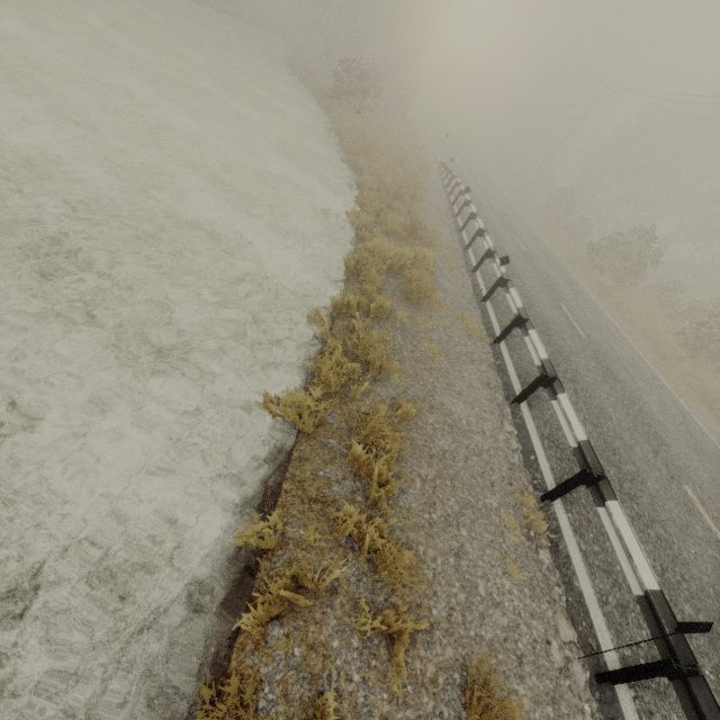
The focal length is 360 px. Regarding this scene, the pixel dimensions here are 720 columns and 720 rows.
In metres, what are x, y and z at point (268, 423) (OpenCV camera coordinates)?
(-1.18, 0.82, 4.65)

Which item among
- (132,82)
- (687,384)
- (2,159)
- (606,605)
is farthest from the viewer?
(687,384)

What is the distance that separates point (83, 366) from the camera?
4305 mm

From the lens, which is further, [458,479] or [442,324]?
[442,324]

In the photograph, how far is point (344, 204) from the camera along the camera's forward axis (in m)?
12.1

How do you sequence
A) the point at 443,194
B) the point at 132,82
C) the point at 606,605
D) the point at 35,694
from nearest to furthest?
the point at 35,694, the point at 606,605, the point at 132,82, the point at 443,194

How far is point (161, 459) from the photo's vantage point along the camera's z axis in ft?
12.7

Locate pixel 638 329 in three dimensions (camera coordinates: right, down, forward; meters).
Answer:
(12.92, -1.44, 16.70)

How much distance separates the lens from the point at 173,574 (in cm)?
319

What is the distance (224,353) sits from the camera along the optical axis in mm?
5316

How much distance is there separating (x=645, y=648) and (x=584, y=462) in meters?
2.10

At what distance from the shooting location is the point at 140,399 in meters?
4.28

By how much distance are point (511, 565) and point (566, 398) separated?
9.86ft

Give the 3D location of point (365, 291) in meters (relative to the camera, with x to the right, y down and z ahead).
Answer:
(0.11, -1.44, 7.60)

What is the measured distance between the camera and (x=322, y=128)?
764 inches

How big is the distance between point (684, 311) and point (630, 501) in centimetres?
2116

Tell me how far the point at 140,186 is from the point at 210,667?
28.6ft

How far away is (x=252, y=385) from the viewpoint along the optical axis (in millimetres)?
5090

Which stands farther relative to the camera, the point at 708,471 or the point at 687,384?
the point at 687,384

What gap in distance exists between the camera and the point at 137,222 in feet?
22.4

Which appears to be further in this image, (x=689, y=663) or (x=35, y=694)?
(x=689, y=663)
